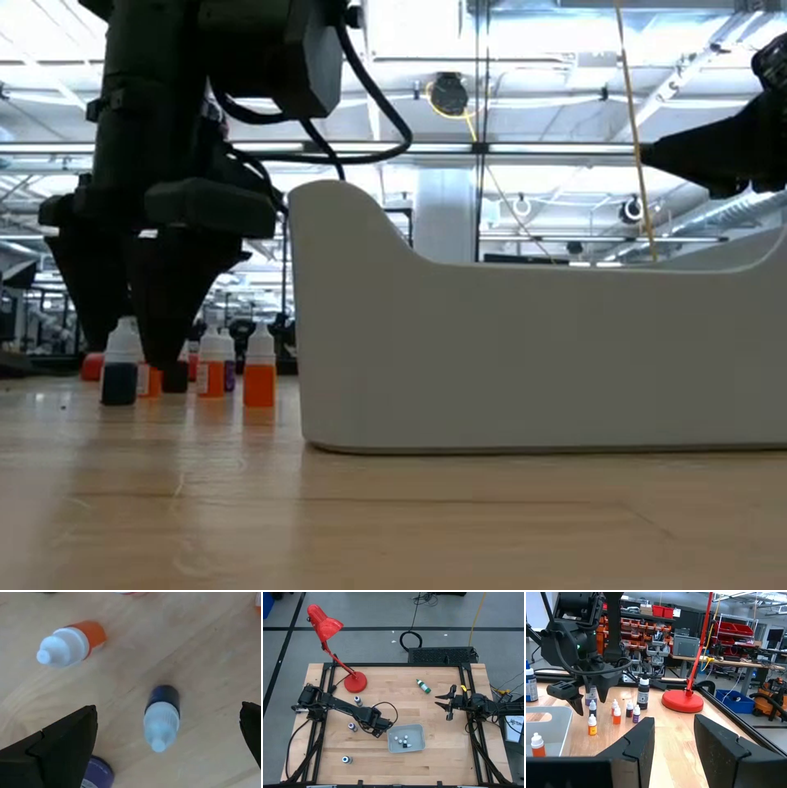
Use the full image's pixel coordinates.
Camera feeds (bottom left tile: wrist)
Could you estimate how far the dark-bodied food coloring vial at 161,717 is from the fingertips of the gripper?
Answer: ~1.0 cm
